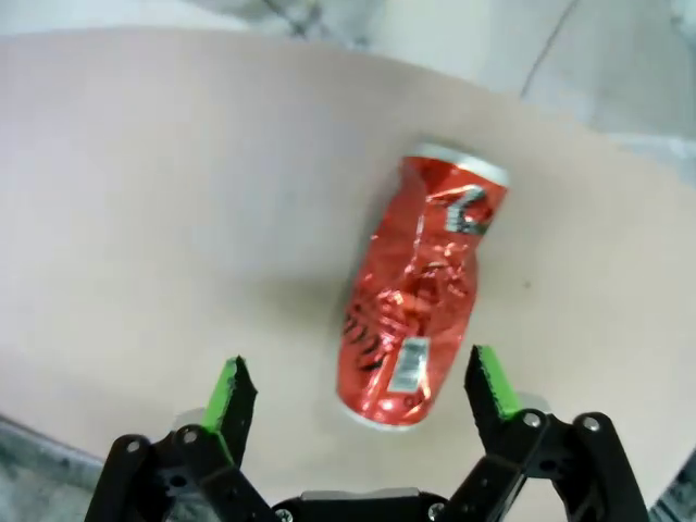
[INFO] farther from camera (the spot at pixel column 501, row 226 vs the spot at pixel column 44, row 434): the spot at pixel column 44, row 434
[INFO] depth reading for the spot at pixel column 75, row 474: 0.232 meters
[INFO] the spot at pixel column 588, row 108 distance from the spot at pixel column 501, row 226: 0.090 meters
